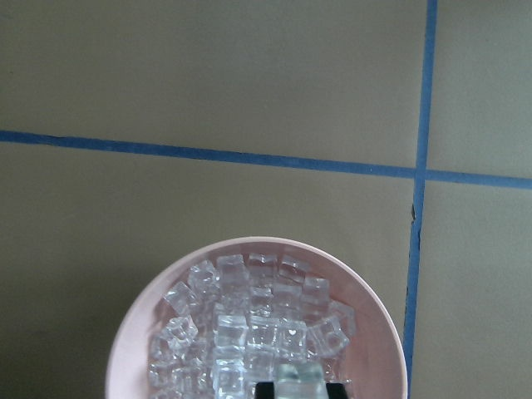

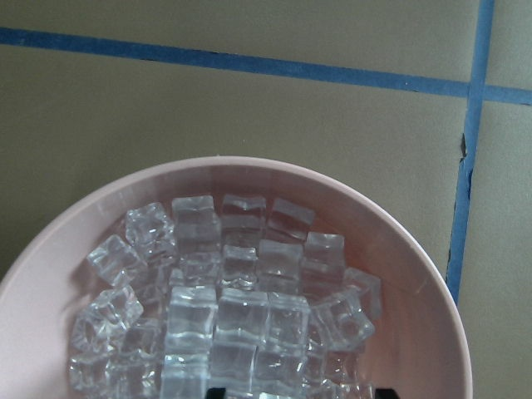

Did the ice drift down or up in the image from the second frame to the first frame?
down

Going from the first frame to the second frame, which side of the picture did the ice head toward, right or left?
left

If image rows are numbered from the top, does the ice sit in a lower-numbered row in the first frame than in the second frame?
no

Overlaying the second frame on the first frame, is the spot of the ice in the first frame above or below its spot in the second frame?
below

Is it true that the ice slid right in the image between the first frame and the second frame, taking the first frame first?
no

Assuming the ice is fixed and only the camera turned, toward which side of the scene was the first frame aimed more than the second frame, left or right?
left

